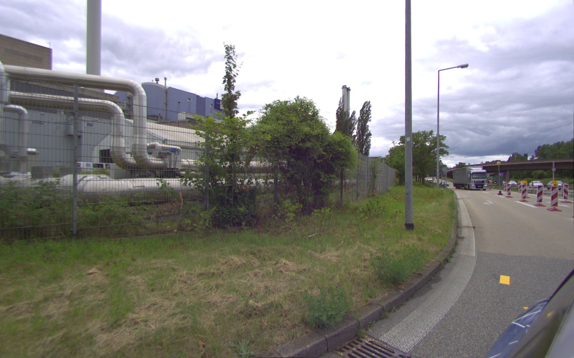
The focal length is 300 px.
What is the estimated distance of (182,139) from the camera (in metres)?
6.26

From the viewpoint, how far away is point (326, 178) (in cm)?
1146

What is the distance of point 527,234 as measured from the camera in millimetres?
8388

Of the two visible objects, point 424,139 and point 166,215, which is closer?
point 166,215

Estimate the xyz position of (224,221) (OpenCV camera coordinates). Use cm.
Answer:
(-142, 106, 713)

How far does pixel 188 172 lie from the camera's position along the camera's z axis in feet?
21.8

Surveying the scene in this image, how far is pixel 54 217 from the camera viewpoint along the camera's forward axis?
4.96 m

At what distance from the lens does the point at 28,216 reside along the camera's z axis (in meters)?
4.79

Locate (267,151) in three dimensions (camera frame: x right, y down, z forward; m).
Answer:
(-0.46, -0.68, 8.49)

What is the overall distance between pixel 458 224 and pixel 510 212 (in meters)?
6.84

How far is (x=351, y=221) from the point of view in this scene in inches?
334

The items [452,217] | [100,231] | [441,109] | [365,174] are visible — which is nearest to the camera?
[100,231]

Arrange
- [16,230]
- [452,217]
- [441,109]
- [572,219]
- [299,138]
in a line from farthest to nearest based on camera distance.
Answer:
[441,109] → [572,219] → [452,217] → [299,138] → [16,230]

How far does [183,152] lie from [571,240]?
31.6 ft

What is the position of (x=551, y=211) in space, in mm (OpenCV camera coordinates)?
(12584, 1644, 13918)

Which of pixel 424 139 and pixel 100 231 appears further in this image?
pixel 424 139

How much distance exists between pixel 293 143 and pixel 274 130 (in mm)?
630

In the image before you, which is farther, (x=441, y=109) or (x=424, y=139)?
(x=424, y=139)

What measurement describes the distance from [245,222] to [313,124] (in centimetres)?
364

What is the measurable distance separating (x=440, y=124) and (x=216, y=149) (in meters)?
25.5

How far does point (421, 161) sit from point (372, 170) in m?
44.3

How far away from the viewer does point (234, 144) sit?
6.82m

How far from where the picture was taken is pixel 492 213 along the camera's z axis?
13.5 m
